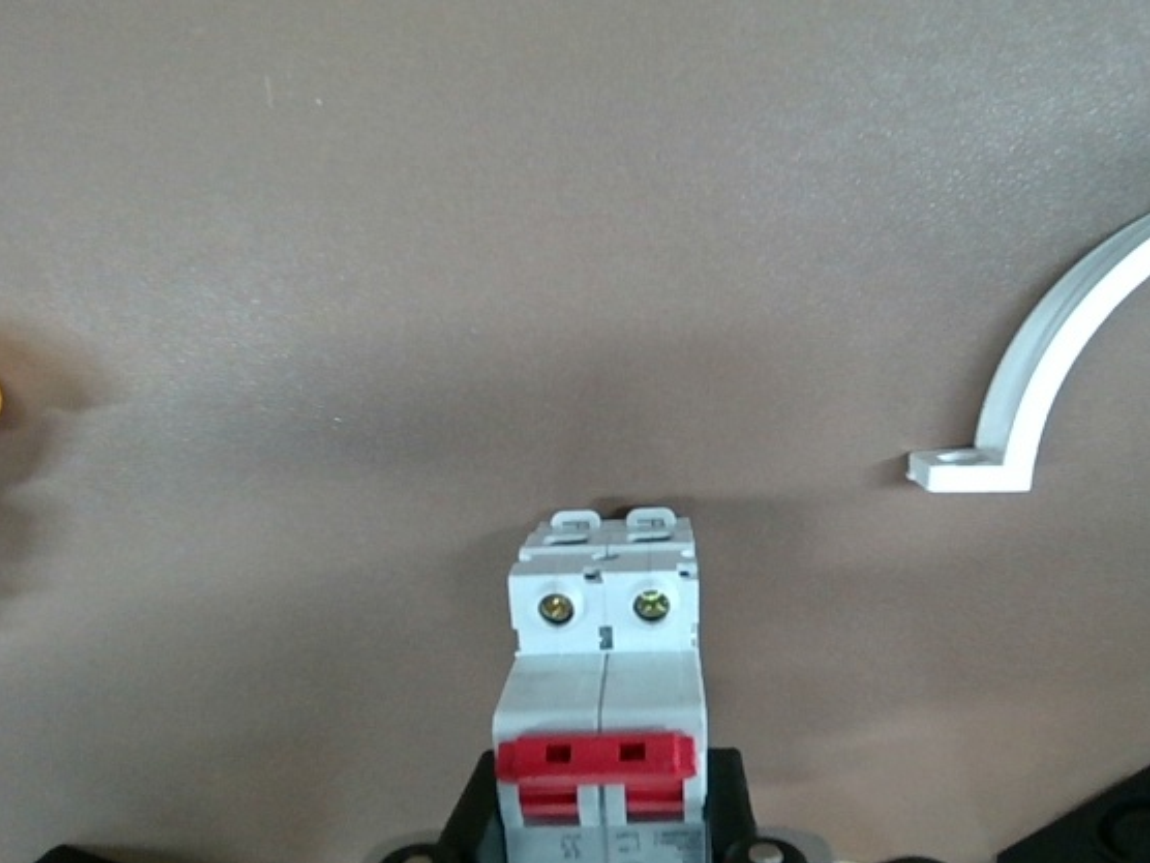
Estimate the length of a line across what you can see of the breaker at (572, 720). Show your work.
Physical size ≈ 3.6 cm
Endpoints: (492, 724), (705, 716)
Size in the image = √((705 - 492)² + (724 - 716)²) = 213 px
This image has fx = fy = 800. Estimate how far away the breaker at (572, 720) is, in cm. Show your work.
Distance = focal length × physical size / size in the image = 800 × 3.6 / 213 = 13.5 cm
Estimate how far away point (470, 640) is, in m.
0.206
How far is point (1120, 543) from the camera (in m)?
0.191
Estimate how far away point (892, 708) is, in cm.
20.6
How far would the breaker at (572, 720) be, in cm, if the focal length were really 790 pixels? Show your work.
Distance = focal length × physical size / size in the image = 790 × 3.6 / 213 = 13.4 cm
